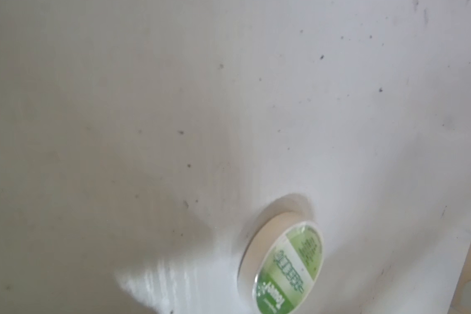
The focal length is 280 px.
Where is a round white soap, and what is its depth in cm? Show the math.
Location: (282, 259)
Endpoints: (253, 310), (308, 220)
Apparent size = √((308 - 253)² + (310 - 220)²) = 105 px
True size ≈ 4.1 cm
Distance from the camera = focal length × true size / apparent size = 280 × 4.1 / 105 = 10.9 cm
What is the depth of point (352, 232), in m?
0.163
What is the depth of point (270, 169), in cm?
10.6
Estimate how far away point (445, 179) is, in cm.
24.2
